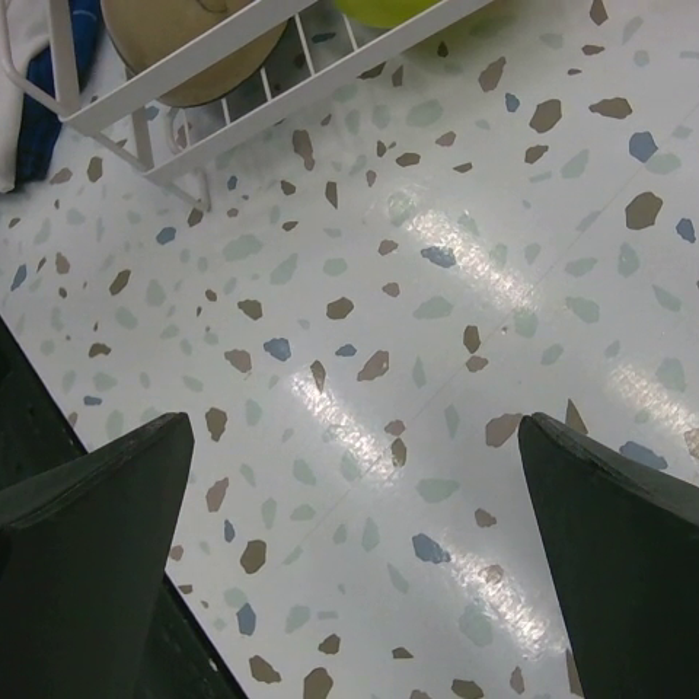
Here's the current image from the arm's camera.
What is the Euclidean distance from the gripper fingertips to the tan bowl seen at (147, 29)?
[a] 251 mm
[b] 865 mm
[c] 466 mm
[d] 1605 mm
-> [a] 251 mm
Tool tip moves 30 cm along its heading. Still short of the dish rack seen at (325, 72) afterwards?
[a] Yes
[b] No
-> [b] No
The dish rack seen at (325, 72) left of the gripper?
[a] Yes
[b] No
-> [a] Yes
